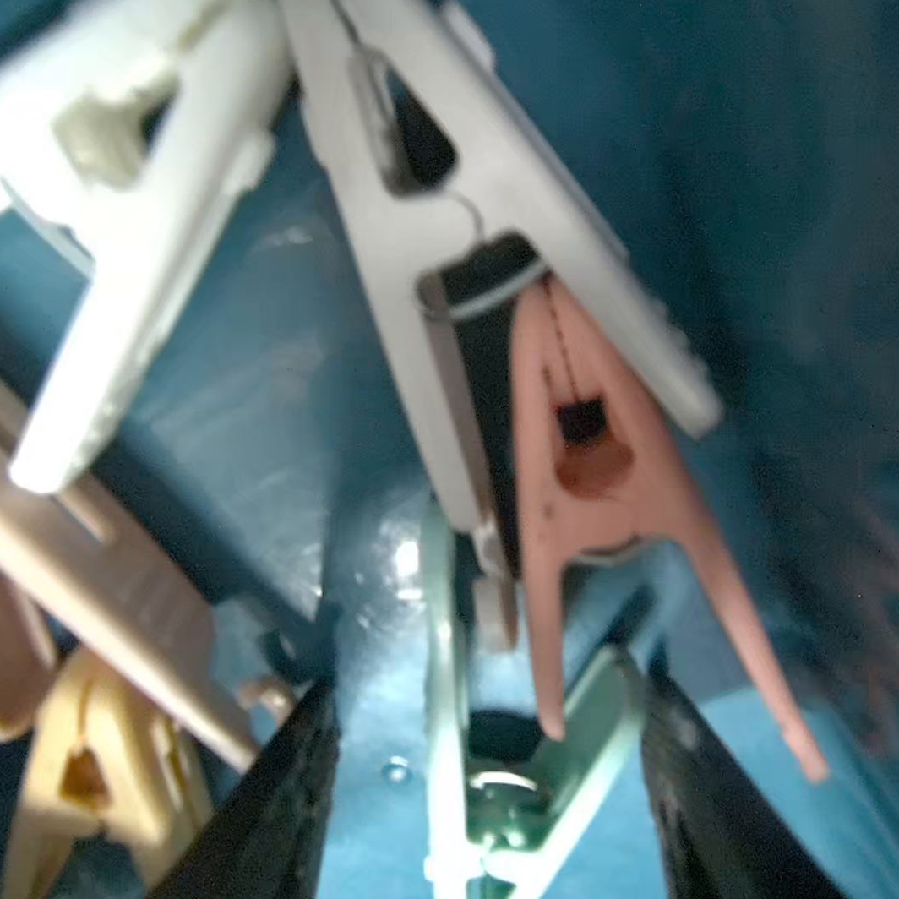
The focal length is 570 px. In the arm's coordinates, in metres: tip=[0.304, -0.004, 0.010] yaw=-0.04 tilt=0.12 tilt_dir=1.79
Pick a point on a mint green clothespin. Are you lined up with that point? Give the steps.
Mint green clothespin: pixel (525, 790)
Where the gripper would land: (478, 713)
Gap right in the picture ≈ 0.007 m
Gap up in the picture ≈ -0.008 m
Picture right, in the arm's axes = (cos(yaw), sin(yaw)) = (cos(-0.04), sin(-0.04)) = (0.999, -0.040)
Picture up, in the arm's axes = (-sin(yaw), cos(yaw)) = (0.040, 0.999)
Move = gap right × picture right + gap up × picture up = 0.007 × (0.999, -0.040) + (-0.008) × (0.040, 0.999) = (0.007, -0.008) m
Target = tip + move = (0.304, -0.004) + (0.007, -0.008) = (0.311, -0.012) m
Length of the move = √(0.007² + (-0.008)²) = 0.011 m
Lined up (within 0.02 m)? 0.011 < 0.02, so yes
